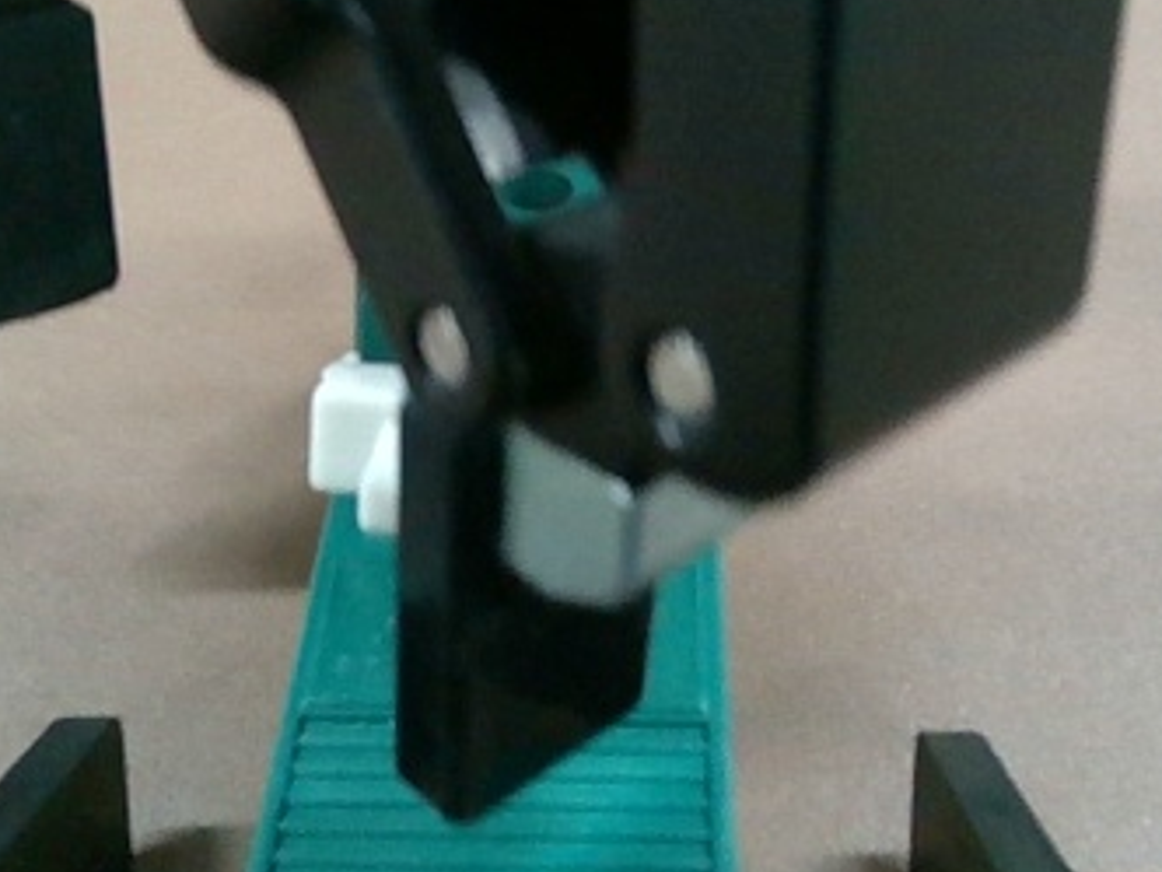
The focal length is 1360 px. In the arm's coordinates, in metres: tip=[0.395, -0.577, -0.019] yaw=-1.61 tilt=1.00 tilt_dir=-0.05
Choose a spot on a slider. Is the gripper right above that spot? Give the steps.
Slider: at (358, 436)
Going straight down, the gripper lands at: (524, 808)
Gap right in the image ≈ -0.013 m
Gap up in the image ≈ 0.001 m
Image right, in the arm's axes = (cos(yaw), sin(yaw)) = (cos(-1.61), sin(-1.61)) = (-0.039, -0.999)
Image up, in the arm's axes = (-sin(yaw), cos(yaw)) = (0.999, -0.039)
Move = gap right × image right + gap up × image up = -0.013 × (-0.039, -0.999) + 0.001 × (0.999, -0.039) = (0.002, 0.013) m
Goal = tip + move = (0.395, -0.577) + (0.002, 0.013) = (0.397, -0.564) m
Distance to move = √(0.002² + 0.013²) = 0.013 m
Lined up (within 0.02 m)? 0.013 < 0.02, so yes
